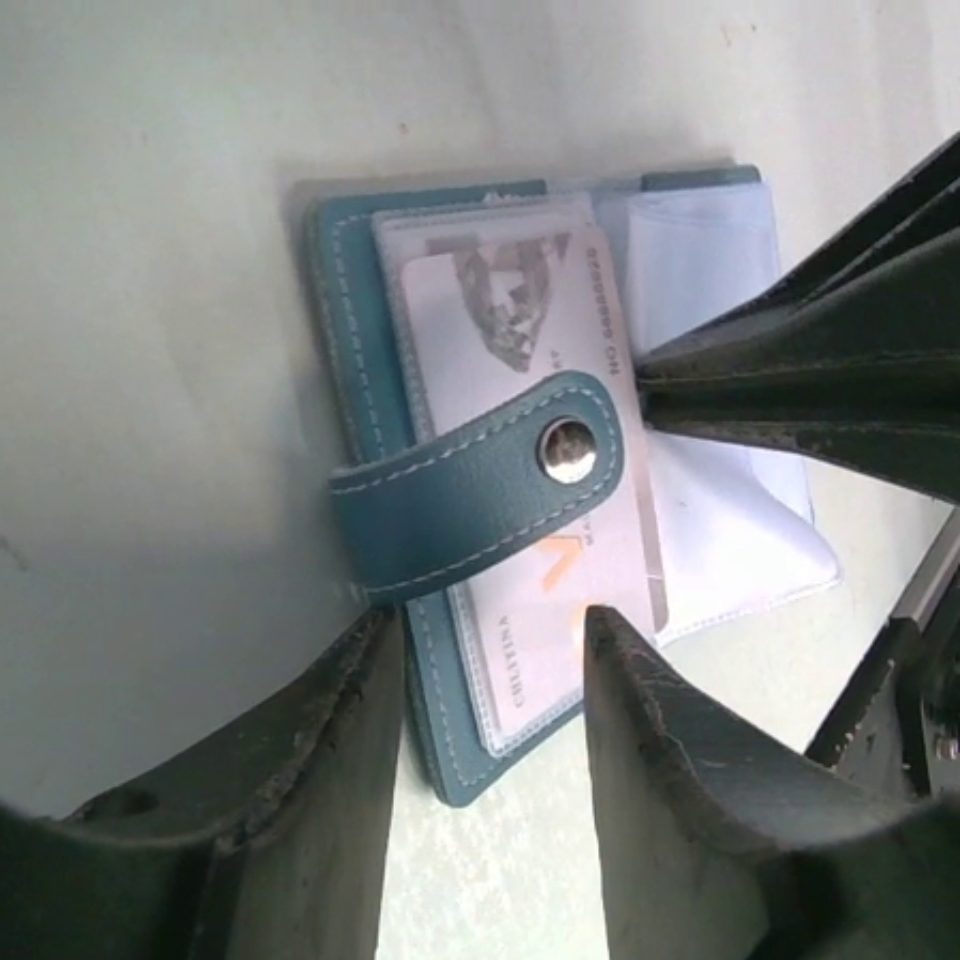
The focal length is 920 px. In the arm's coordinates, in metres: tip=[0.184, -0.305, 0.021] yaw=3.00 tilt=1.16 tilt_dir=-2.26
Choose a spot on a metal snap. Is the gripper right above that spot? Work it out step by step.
Metal snap: pixel (567, 443)
Where the gripper would land: (449, 622)
Error right in the image ≈ -0.003 m
Error up in the image ≈ 0.028 m
Image right, in the arm's axes = (cos(yaw), sin(yaw)) = (cos(3.00), sin(3.00)) = (-0.990, 0.141)
Image up, in the arm's axes = (-sin(yaw), cos(yaw)) = (-0.141, -0.990)
Move = error right × image right + error up × image up = -0.003 × (-0.990, 0.141) + 0.028 × (-0.141, -0.990) = (-0.001, -0.028) m
Goal = tip + move = (0.184, -0.305) + (-0.001, -0.028) = (0.183, -0.333) m
Distance to move = √((-0.001)² + (-0.028)²) = 0.028 m
Lined up (within 0.02 m)? 0.028 ≥ 0.02, so no
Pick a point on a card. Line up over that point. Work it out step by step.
Card: pixel (512, 304)
Where the gripper would land: (449, 622)
Error right in the image ≈ 0.012 m
Error up in the image ≈ 0.055 m
Image right, in the arm's axes = (cos(yaw), sin(yaw)) = (cos(3.00), sin(3.00)) = (-0.990, 0.141)
Image up, in the arm's axes = (-sin(yaw), cos(yaw)) = (-0.141, -0.990)
Move = error right × image right + error up × image up = 0.012 × (-0.990, 0.141) + 0.055 × (-0.141, -0.990) = (-0.020, -0.053) m
Goal = tip + move = (0.184, -0.305) + (-0.020, -0.053) = (0.164, -0.358) m
Distance to move = √((-0.020)² + (-0.053)²) = 0.057 m
Lined up to begin with (within 0.02 m)? 0.057 ≥ 0.02, so no
